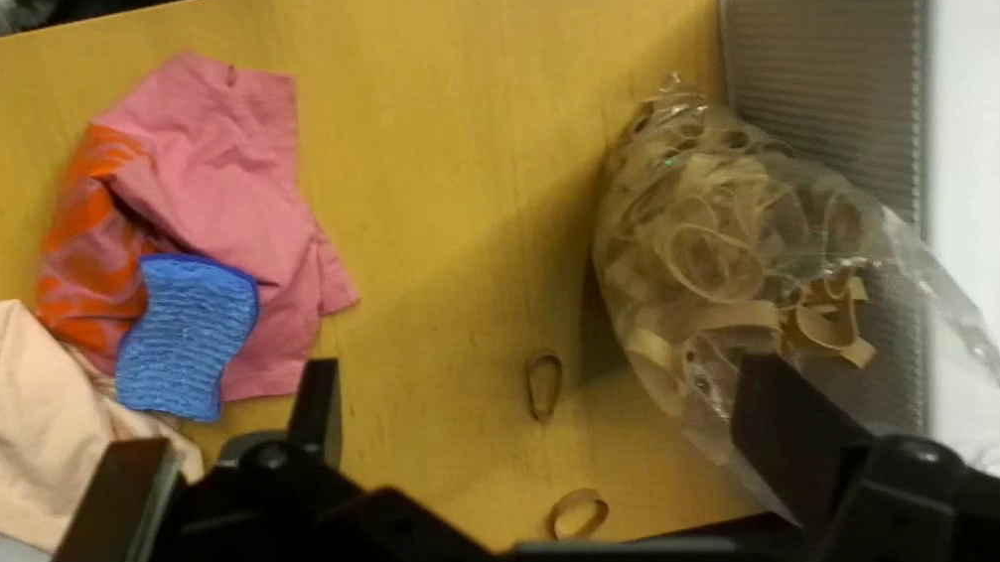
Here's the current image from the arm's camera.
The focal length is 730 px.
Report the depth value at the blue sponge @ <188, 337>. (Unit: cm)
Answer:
Maybe 42 cm.
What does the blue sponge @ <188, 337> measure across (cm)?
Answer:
Somewhere near 6 cm.
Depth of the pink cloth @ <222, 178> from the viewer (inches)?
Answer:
I'd estimate 17 in.
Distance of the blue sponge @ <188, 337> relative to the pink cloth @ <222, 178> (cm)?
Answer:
roughly 10 cm
